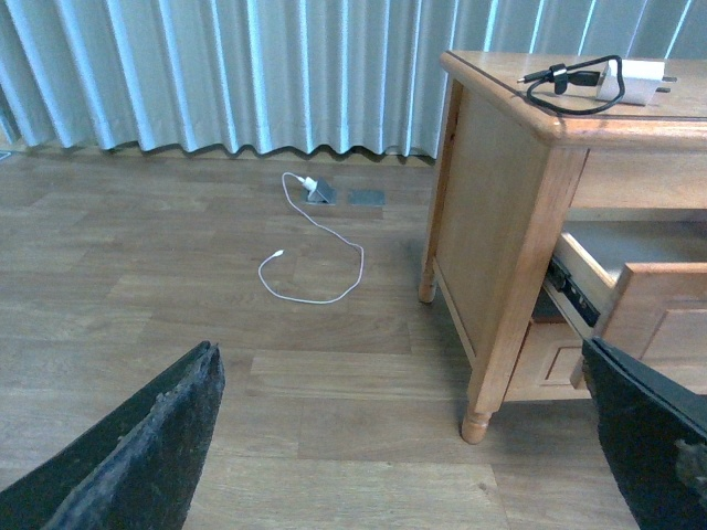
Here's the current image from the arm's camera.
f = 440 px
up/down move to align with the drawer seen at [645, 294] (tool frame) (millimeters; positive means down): 132
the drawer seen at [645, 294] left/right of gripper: right
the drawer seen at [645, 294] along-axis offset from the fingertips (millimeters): 233
